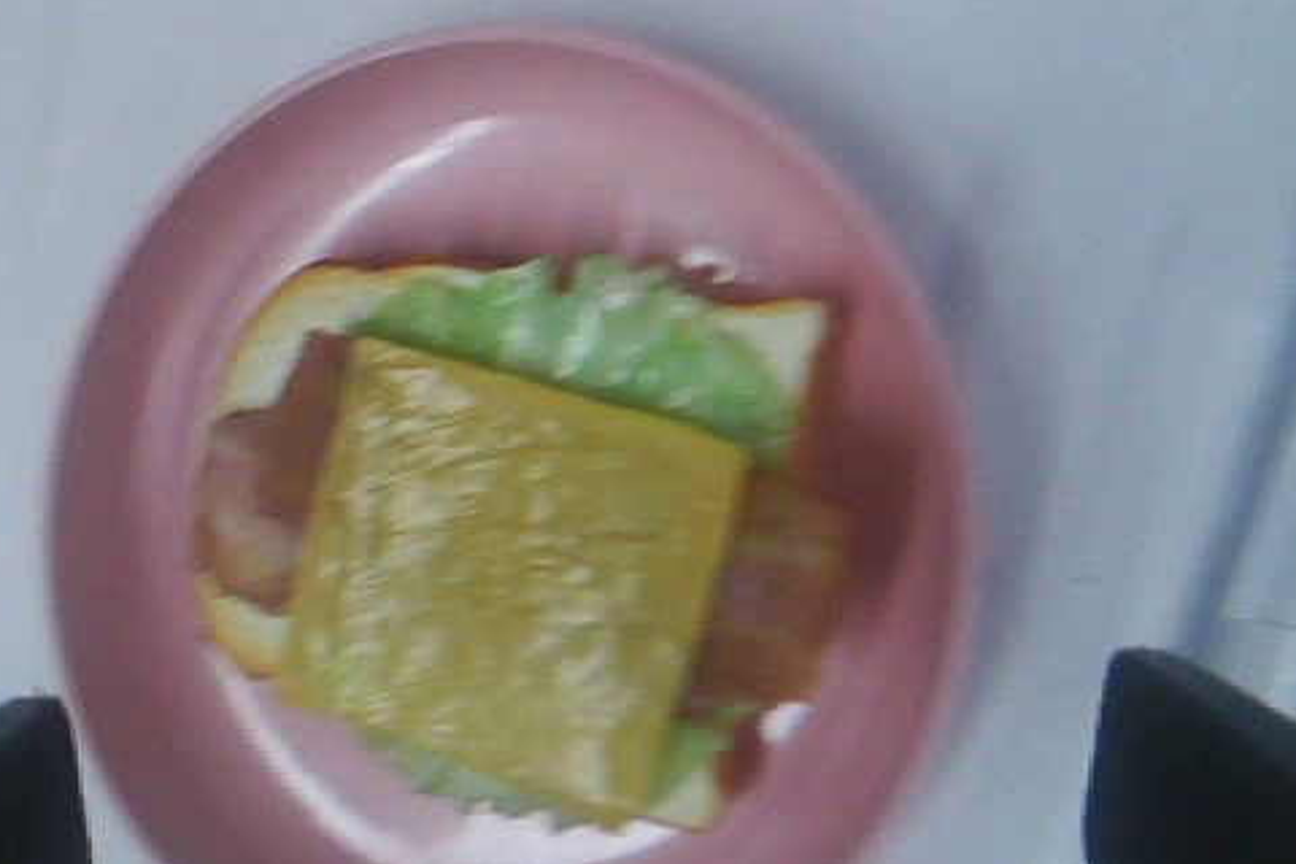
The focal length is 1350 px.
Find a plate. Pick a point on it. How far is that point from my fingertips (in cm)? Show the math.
Where the fingertips would meet: pixel (565, 771), depth ≈ 12.0 cm
Plate: pixel (463, 144), depth ≈ 28.9 cm
Forward = object depth - fingertip depth = 28.9 - 12.0 = 16.9 cm
Right of the fingertips ≈ -2.2 cm
Down from the fingertips ≈ -9.0 cm
Distance = √(forward² + right² + down²) = √(16.9² + (-2.2)² + (-9.0)²) = 19.3 cm
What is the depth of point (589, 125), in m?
0.28
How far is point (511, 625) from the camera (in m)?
0.27
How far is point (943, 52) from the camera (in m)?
0.27
